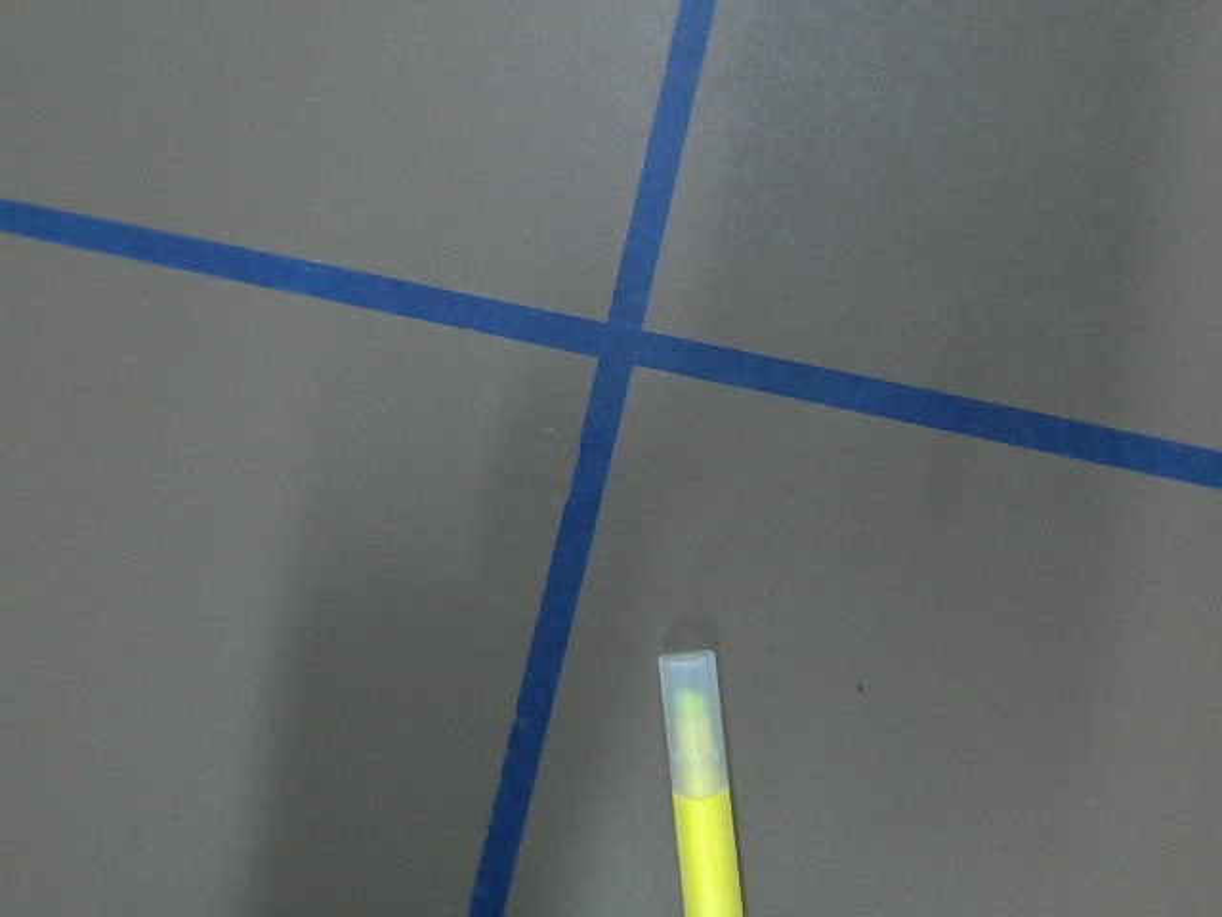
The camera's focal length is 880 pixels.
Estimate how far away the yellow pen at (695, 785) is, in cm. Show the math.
Physical size ≈ 1.5 cm
Edge pixels: (672, 788), (727, 782)
Apparent size = √((727 − 672)² + (788 − 782)²) = 55 px
Depth = focal length × physical size / apparent size = 880 × 1.5 / 55 = 24.0 cm
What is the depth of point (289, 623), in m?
0.26
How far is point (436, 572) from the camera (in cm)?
25.3
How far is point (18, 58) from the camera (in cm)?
26.7
